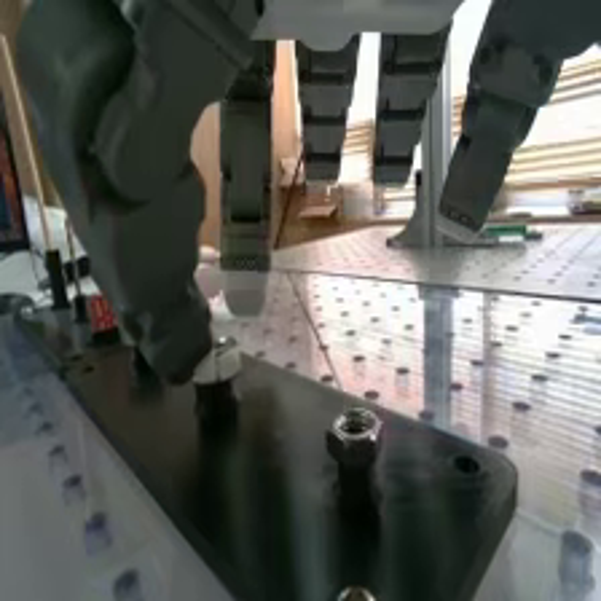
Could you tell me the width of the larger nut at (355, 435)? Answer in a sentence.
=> My estimate is 1.2 centimeters.
